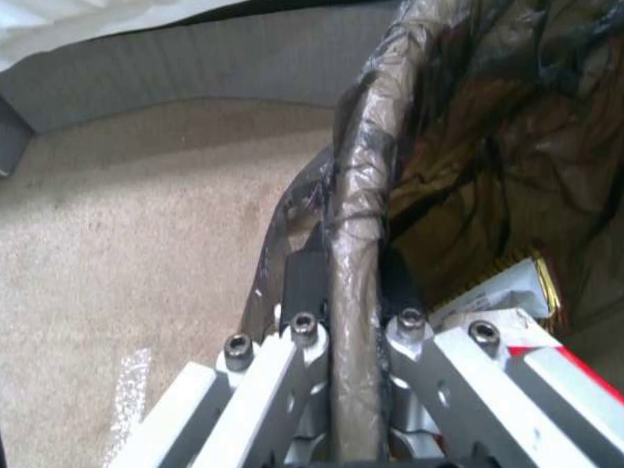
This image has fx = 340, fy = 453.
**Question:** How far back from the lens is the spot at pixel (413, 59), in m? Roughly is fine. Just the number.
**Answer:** 0.11

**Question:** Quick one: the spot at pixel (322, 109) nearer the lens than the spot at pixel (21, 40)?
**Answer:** no

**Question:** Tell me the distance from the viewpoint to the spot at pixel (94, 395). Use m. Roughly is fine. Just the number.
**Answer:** 0.51

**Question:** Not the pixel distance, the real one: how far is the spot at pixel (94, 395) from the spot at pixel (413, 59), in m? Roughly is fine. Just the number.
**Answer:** 0.58

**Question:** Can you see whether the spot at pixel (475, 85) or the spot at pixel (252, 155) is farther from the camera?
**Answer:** spot at pixel (252, 155)

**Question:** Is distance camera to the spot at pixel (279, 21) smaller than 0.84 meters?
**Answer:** yes

